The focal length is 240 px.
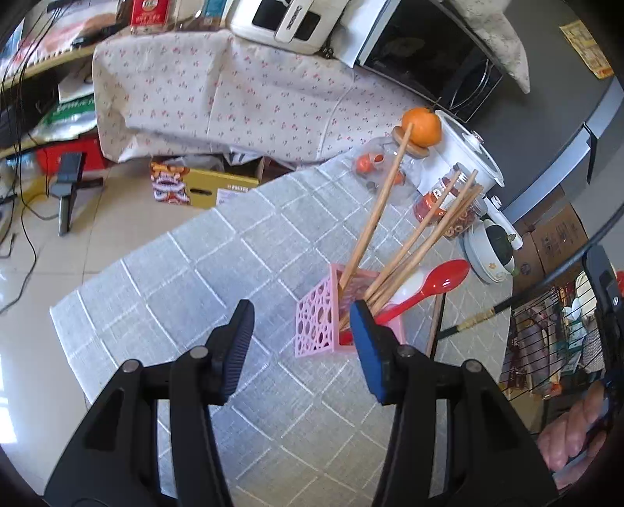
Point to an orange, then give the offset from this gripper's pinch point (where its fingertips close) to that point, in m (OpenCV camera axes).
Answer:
(422,122), offset (0.205, -0.244, 0.199)

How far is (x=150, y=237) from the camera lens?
1.676 feet

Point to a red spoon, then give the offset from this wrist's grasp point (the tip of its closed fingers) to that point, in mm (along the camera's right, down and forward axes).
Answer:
[433, 283], offset (113, -3, 51)

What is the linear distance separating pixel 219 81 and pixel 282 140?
216 millimetres

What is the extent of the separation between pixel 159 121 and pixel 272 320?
0.479m

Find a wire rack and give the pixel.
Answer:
(546, 351)

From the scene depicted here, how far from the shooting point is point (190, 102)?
411mm

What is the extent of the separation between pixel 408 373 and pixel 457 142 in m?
0.499

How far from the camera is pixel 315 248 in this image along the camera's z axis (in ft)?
1.091

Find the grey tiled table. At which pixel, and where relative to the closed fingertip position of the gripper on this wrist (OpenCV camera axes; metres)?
(195,273), offset (-0.121, -0.003, 0.125)

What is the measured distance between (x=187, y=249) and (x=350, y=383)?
0.256 m

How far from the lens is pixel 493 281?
0.435m

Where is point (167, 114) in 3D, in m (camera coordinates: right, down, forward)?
(-0.294, -0.289, 0.408)

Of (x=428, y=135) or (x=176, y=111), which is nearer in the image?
(x=428, y=135)

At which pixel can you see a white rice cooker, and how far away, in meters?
[470,154], 0.373 meters

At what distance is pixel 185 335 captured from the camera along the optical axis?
21.7 cm

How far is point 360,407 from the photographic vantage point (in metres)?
0.238

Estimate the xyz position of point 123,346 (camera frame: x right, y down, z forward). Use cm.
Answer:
(-18.6, 10.5, 18.3)

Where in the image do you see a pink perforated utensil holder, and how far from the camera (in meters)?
(317, 318), 0.213 meters

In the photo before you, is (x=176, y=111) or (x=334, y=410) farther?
(x=176, y=111)

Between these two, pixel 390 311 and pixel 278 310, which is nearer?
pixel 390 311

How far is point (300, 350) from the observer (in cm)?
24.0

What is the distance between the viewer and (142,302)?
0.705 feet
